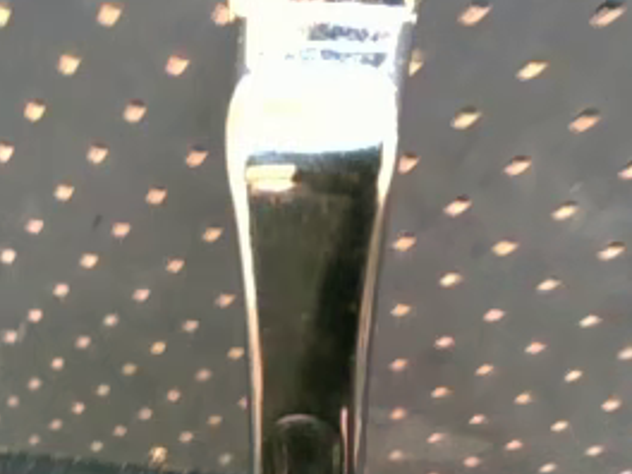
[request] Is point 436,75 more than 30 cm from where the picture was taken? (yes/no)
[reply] No
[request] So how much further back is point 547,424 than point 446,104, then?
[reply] 7.5 cm
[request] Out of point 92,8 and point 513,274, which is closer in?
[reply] Point 92,8
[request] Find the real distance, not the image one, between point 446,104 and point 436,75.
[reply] 0.8 cm
